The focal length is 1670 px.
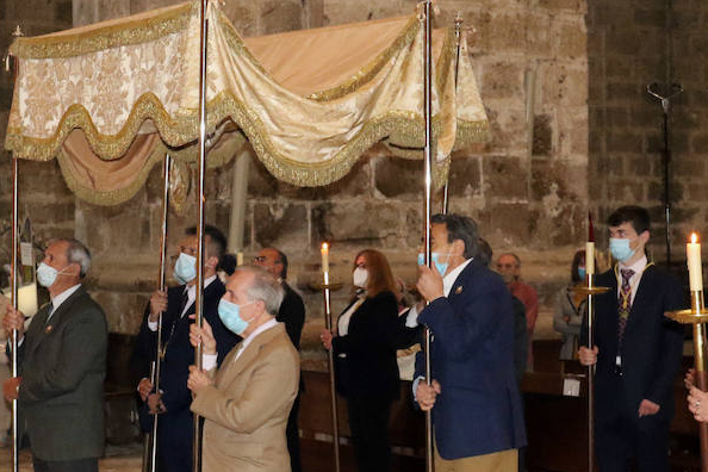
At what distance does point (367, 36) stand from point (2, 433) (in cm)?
682

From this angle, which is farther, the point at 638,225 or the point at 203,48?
the point at 638,225

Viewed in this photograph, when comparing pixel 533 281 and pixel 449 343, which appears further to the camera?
pixel 533 281

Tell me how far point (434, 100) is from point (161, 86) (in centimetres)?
115

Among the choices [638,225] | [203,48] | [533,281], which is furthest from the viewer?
[533,281]

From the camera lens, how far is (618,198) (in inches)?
852

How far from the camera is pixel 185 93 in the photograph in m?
6.42

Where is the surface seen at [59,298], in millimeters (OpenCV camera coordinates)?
(-1221, 259, 6878)

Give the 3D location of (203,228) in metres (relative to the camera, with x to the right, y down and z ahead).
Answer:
(-0.55, -0.03, 6.12)

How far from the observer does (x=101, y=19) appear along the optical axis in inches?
482

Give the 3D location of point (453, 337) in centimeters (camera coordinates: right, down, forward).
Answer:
(37, 38, 626)

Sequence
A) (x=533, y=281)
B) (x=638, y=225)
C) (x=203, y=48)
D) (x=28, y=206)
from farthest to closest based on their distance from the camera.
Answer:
(x=28, y=206), (x=533, y=281), (x=638, y=225), (x=203, y=48)

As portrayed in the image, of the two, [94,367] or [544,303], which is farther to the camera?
[544,303]

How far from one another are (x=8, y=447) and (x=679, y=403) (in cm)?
535

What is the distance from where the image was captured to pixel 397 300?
9692mm

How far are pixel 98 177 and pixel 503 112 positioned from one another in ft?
13.8

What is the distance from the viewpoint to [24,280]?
53.9 ft

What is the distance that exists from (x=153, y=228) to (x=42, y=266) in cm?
468

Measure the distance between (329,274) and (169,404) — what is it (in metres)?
3.45

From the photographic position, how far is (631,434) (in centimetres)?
786

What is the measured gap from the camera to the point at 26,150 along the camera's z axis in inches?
296

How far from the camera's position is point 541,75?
38.4ft

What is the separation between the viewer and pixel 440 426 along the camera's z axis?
630 centimetres
